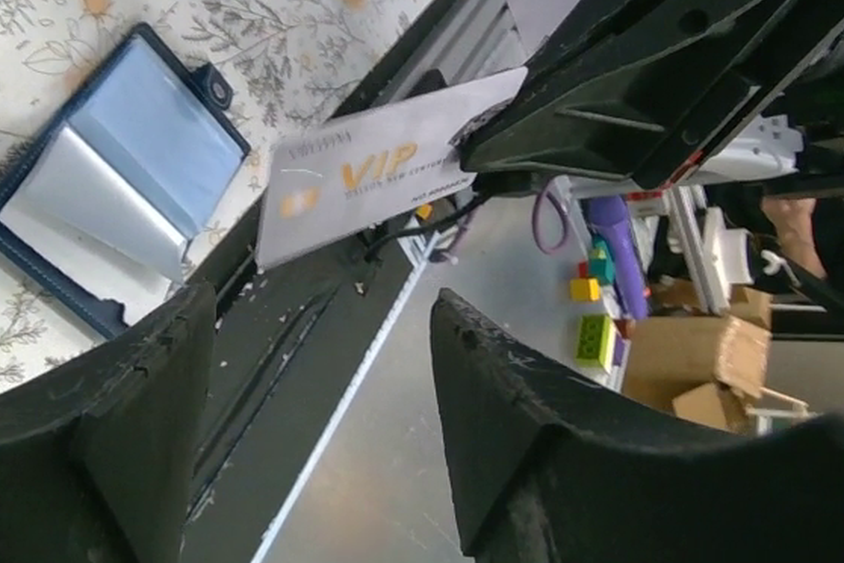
### Forward gap along the gripper's pointing direction between gripper tips and the wallet in millimeters?
128 mm

### How far forward along the tool axis does the thin credit card sit relative to the gripper's fingertips in millimeters?
48 mm

### Is the thin credit card positioned to the left or right of the gripper in this frame?
Right

### Is the gripper currently to the right of the wallet, so that it must move left? Yes or no?
Yes

